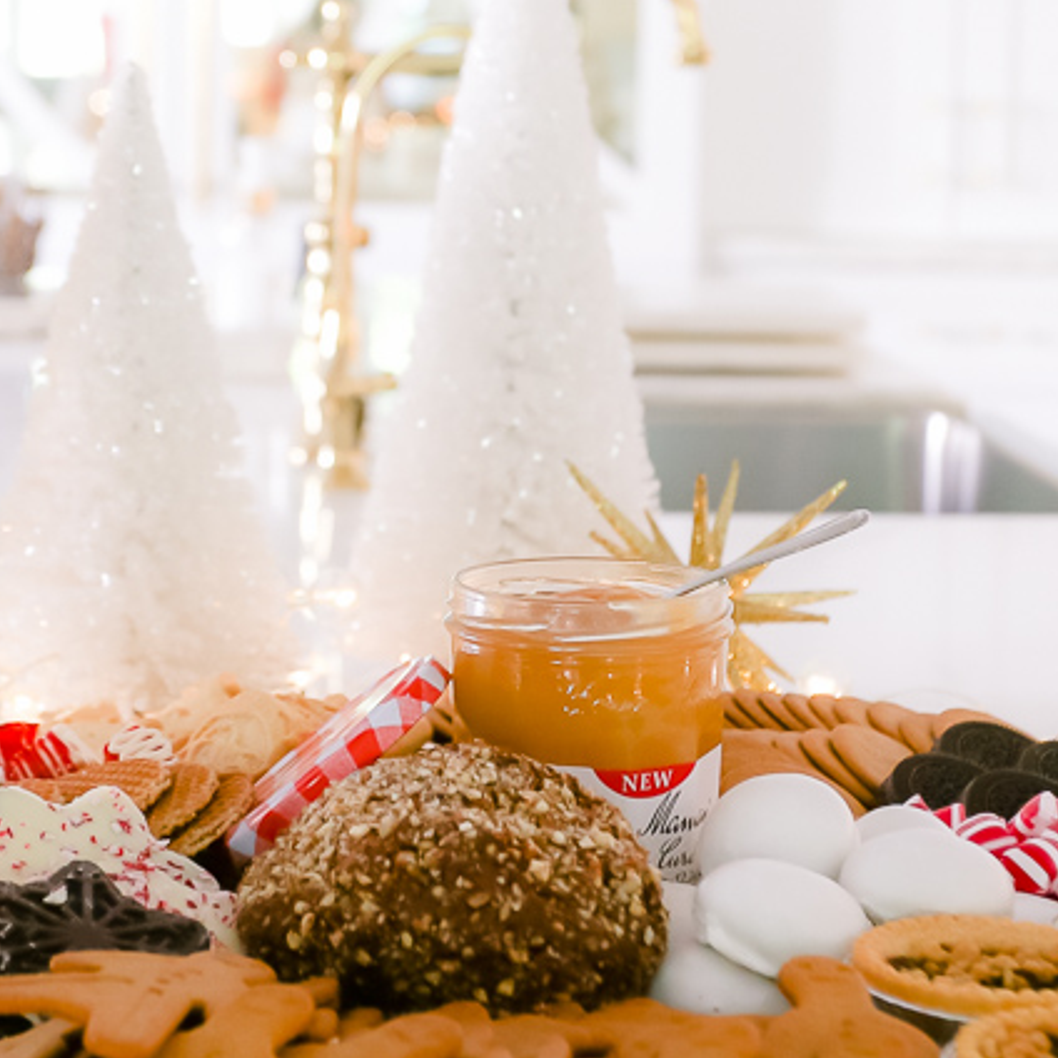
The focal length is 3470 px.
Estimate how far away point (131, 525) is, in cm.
125.7
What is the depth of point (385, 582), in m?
1.335
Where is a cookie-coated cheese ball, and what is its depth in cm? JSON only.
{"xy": [457, 889], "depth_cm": 85.5}
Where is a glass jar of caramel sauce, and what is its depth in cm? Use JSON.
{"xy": [600, 684], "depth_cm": 96.6}
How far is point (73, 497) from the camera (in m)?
1.266
